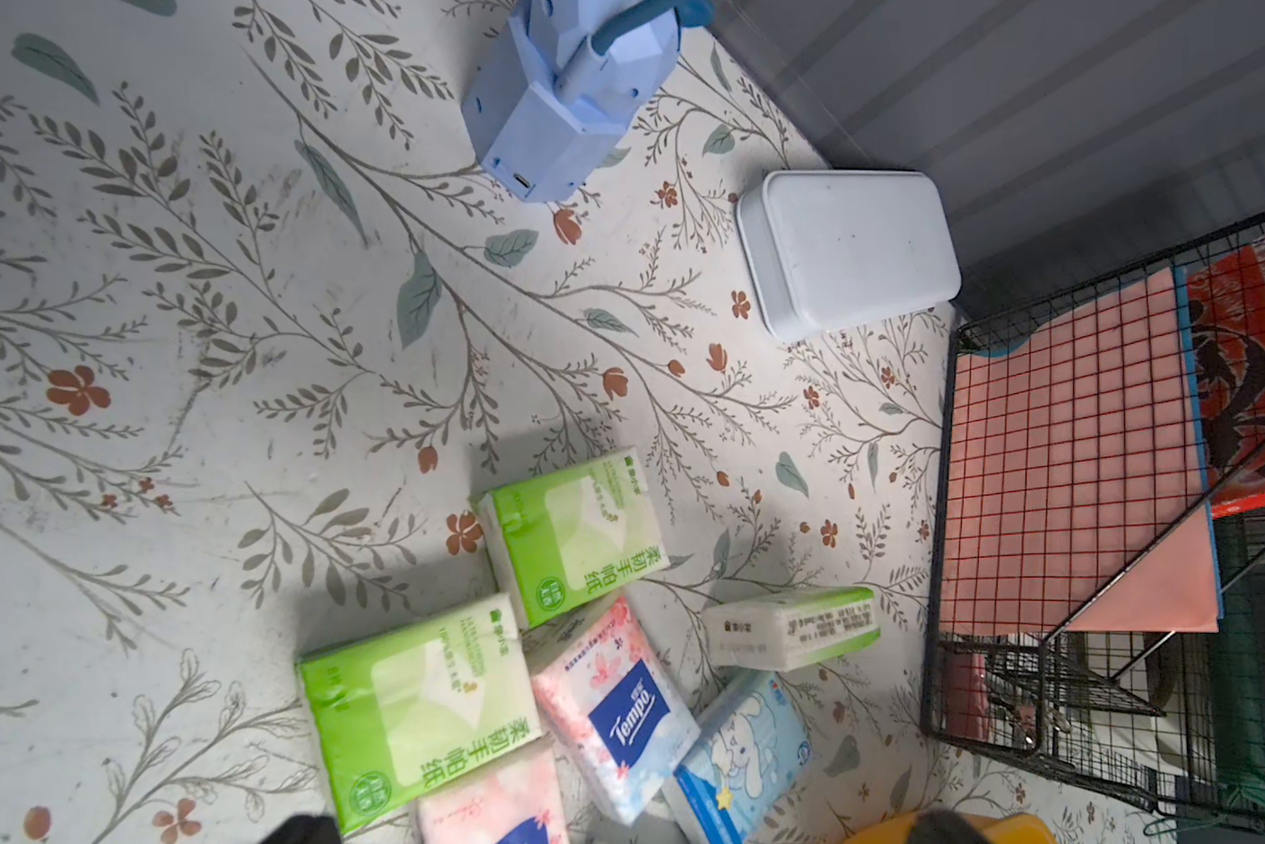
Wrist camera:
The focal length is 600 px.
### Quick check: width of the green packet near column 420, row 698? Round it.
Roughly 7 centimeters.

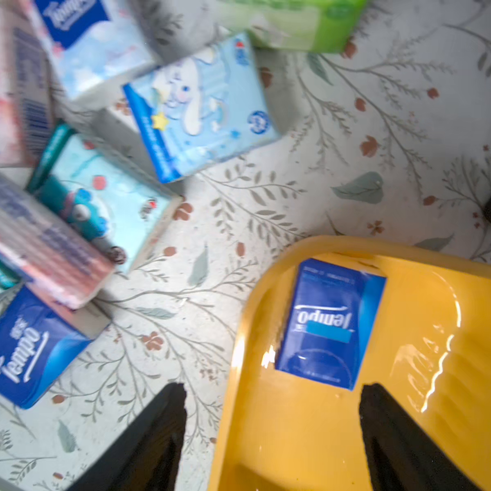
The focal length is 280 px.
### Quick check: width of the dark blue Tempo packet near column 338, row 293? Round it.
Roughly 5 centimeters.

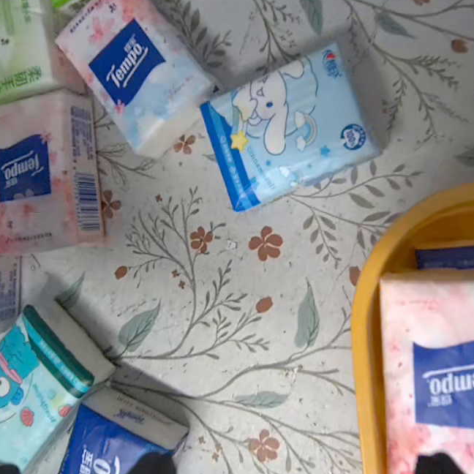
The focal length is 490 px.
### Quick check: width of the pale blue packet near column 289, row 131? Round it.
Roughly 7 centimeters.

